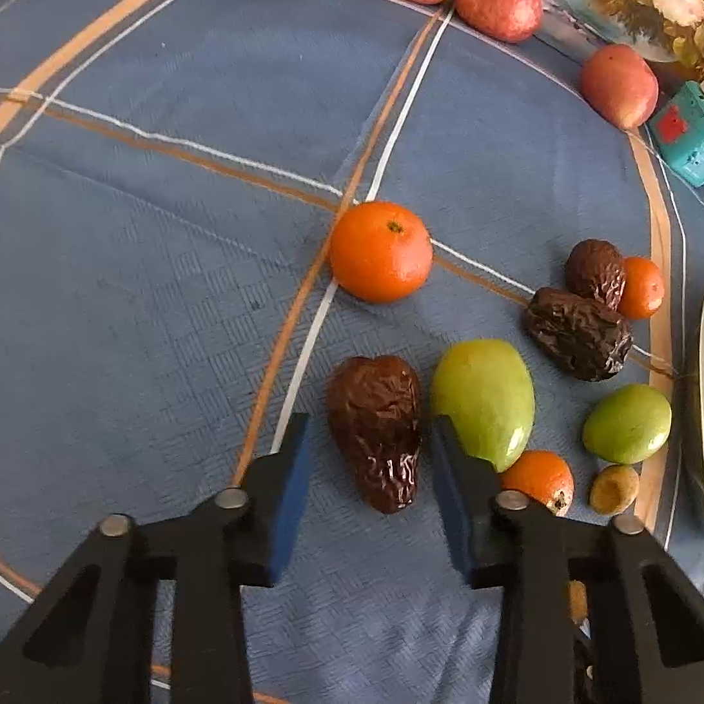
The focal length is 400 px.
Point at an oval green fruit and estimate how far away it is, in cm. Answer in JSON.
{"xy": [480, 382], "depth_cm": 12.6}
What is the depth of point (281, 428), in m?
0.134
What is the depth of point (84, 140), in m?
0.145
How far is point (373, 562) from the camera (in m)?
0.126
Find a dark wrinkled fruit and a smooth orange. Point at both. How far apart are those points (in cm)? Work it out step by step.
Dark wrinkled fruit: at (372, 396), depth: about 12.0 cm
Smooth orange: at (380, 254), depth: about 13.5 cm
Difference across the image: about 4.6 cm
Depth difference = 13.5 - 12.0 = 1.5 cm
Distance = sqrt(difference across the image^2 + depth difference^2) = sqrt(4.6^2 + 1.5^2) = 4.8 cm
